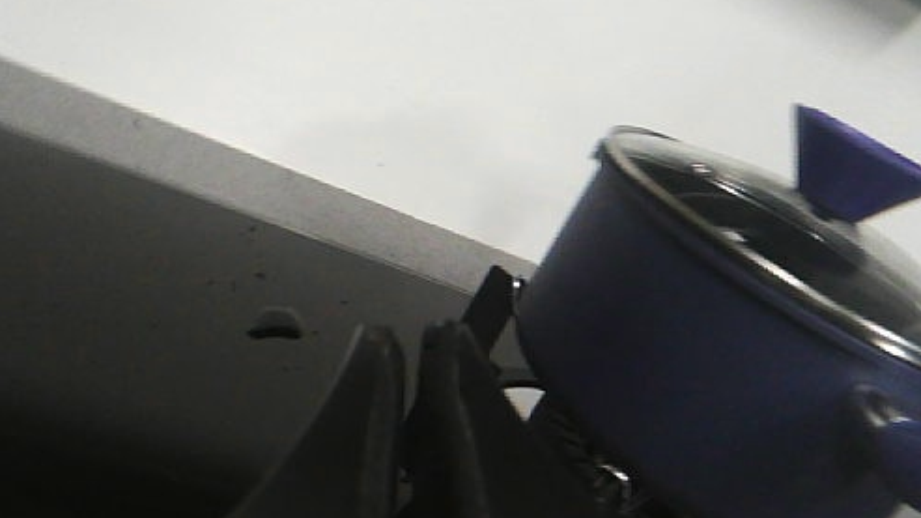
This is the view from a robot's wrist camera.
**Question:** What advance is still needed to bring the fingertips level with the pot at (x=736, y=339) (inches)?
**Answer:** 6.1 inches ahead.

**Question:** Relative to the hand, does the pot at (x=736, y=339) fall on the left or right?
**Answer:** Confirmed: right.

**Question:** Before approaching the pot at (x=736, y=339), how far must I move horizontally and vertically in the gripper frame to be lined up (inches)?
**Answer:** Go 4.1 inches right and 3.7 inches down.

